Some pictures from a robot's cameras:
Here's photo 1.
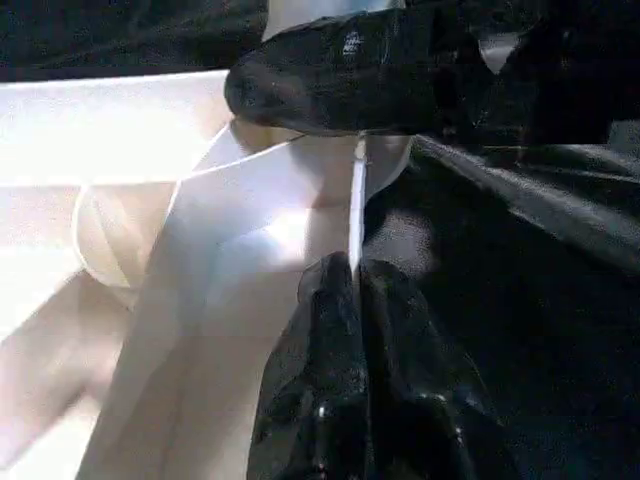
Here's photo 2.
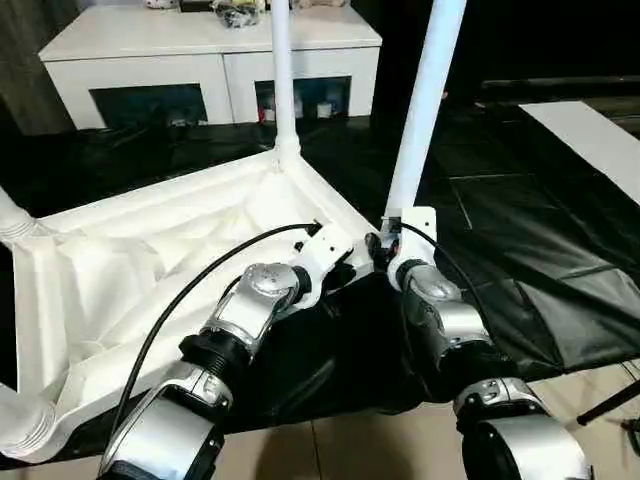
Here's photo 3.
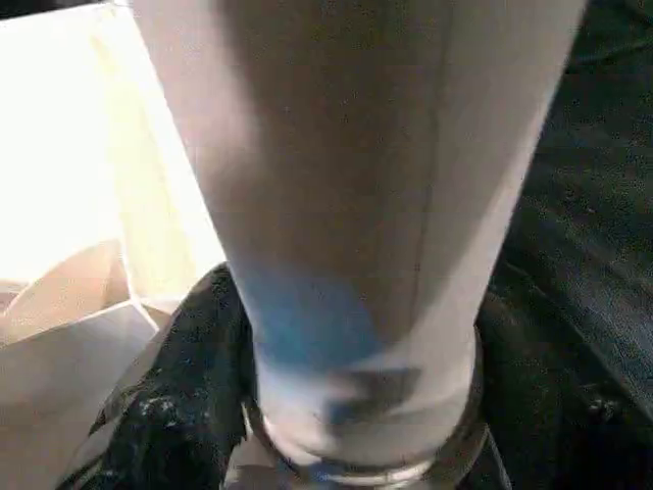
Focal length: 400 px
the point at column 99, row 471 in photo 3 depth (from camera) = 5 centimetres
